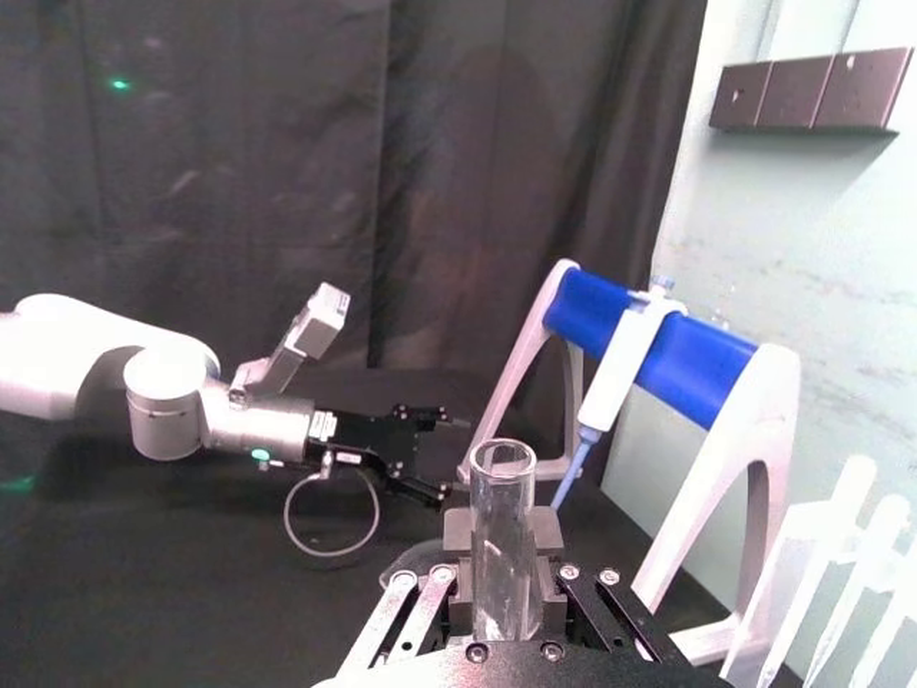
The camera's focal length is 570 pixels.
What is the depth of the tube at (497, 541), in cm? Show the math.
True size ≈ 1.6 cm
Opposite edges: (470, 542), (534, 540)
Size in the image = √((534 - 470)² + (542 - 540)²) = 64 px
Depth = focal length · true size / size in the image = 570 · 1.6 / 64 = 14.2 cm
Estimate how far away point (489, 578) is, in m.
0.136
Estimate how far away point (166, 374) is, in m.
0.451
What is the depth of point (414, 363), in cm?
100.0
